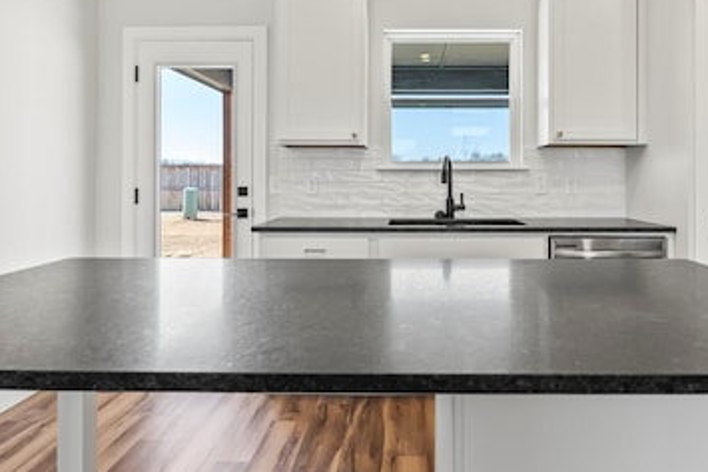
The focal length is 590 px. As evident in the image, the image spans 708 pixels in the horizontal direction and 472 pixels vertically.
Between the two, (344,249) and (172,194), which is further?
(172,194)

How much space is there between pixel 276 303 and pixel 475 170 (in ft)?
8.94

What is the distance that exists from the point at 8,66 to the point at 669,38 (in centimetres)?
343

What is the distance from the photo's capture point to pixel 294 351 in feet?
2.84

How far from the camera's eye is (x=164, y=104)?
389 cm

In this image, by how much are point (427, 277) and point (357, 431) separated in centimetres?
154

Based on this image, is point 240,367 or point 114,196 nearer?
point 240,367

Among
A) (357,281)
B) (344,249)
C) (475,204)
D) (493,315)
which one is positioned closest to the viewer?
(493,315)

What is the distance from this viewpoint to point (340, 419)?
115 inches

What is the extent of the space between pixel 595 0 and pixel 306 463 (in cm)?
282

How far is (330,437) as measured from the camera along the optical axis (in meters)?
2.73

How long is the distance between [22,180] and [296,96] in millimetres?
1497

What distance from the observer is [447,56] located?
369cm

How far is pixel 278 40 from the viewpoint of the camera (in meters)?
3.38

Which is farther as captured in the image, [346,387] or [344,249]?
[344,249]

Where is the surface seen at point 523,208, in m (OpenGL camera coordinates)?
(1.08, 0.19, -3.70)

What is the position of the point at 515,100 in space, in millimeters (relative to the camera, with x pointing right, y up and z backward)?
(1041, 875, -3665)

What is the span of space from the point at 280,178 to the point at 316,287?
2.51m

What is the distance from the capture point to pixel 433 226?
3.14m

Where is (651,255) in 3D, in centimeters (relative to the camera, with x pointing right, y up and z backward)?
(153, -10, -297)

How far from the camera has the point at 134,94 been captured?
386 cm

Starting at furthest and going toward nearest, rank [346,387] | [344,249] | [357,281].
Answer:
[344,249], [357,281], [346,387]

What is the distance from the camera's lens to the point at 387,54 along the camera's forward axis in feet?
12.1
